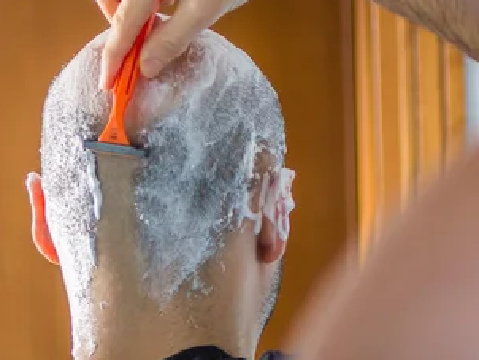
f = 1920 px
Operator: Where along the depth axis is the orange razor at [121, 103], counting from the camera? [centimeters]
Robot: 119.2cm.
